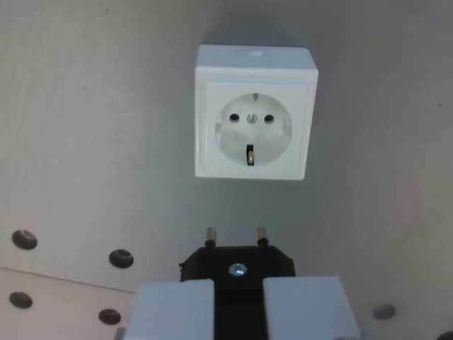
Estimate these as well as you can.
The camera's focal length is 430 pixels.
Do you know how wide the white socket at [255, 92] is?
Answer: About 5.8 centimetres.
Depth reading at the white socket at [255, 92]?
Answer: About 20.5 centimetres.
